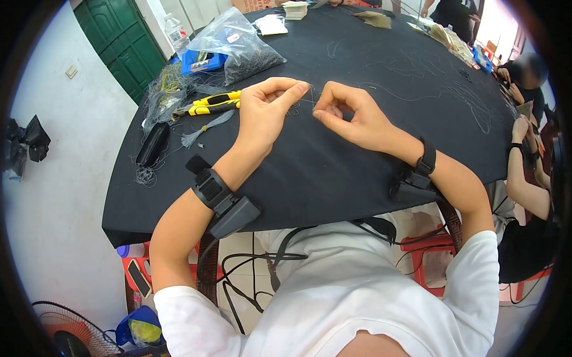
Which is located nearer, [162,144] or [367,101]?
[367,101]

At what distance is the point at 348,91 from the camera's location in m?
0.182

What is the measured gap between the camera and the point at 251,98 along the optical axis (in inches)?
7.87

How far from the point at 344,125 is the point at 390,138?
0.201 ft

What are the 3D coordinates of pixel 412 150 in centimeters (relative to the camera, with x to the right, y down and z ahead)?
(16.3, -3.6, 19.5)

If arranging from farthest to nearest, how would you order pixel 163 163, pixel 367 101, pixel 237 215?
pixel 163 163
pixel 237 215
pixel 367 101

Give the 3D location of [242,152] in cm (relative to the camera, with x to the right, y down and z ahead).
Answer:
(-4.7, -2.9, 19.6)

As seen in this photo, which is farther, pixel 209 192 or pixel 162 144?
pixel 162 144

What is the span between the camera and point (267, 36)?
0.499 m

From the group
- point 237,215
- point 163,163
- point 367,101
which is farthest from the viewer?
point 163,163

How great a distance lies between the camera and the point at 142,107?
0.413 m

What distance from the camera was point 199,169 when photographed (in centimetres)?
20.0

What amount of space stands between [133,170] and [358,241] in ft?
1.706

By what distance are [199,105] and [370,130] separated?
1.105 ft

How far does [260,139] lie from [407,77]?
0.426 metres

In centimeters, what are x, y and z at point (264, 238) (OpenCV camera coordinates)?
(-6.0, 17.0, 50.5)

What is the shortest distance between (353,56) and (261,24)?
430 mm

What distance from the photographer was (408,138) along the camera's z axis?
7.62 inches

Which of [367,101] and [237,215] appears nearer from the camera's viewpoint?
[367,101]

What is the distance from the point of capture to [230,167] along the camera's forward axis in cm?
20.1

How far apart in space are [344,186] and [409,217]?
3.138 feet

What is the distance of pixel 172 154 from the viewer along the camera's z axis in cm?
31.6

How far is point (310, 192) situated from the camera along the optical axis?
0.830 ft
